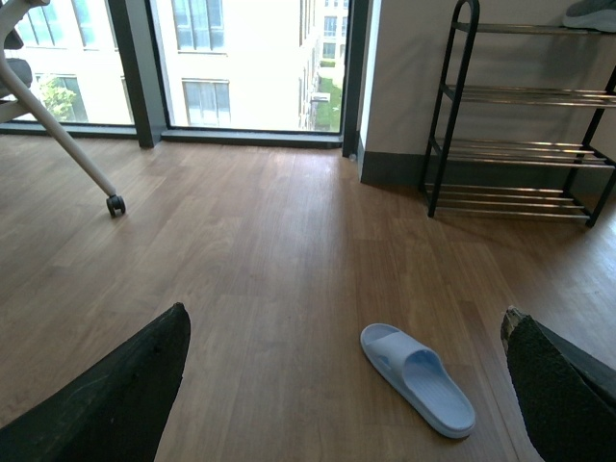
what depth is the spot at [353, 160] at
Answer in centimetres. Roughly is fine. 155 centimetres
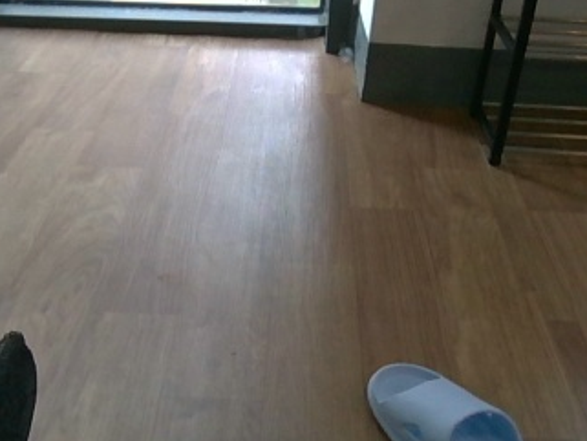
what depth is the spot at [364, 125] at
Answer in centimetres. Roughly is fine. 129 centimetres
